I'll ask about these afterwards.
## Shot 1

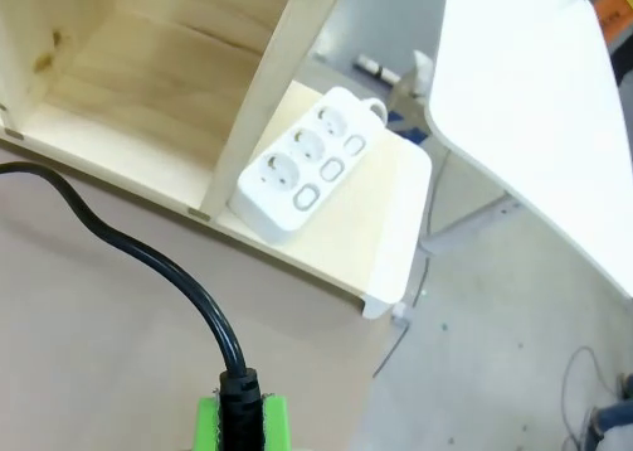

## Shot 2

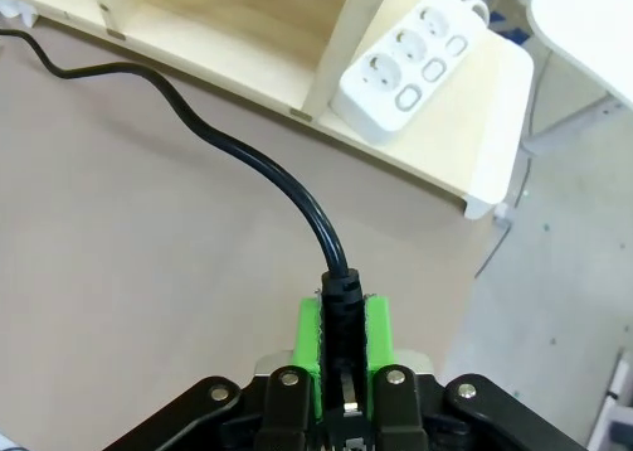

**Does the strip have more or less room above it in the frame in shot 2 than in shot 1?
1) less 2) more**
1

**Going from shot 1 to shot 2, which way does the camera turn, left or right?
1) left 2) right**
1

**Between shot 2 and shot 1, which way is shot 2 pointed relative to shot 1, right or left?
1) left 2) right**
1

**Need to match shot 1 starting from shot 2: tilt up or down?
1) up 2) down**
1

